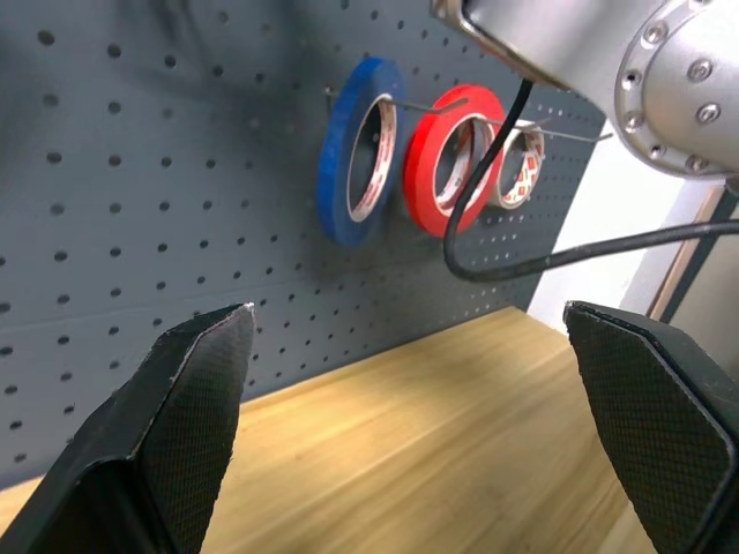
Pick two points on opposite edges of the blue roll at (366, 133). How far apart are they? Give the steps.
Real size ~ 12.2 cm
Edges: (339, 242), (385, 60)
Size in pixels = sqrt((385 - 339)**2 + (242 - 60)**2) = 188 px
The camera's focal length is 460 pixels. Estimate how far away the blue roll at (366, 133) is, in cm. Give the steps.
Distance from the camera = focal length * real size / size in pixels = 460 * 12.2 / 188 = 29.9 cm
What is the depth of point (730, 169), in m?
0.14
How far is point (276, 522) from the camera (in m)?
0.27
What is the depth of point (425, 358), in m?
0.45
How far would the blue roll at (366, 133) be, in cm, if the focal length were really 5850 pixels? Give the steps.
Distance from the camera = focal length * real size / size in pixels = 5850 * 12.2 / 188 = 379.6 cm
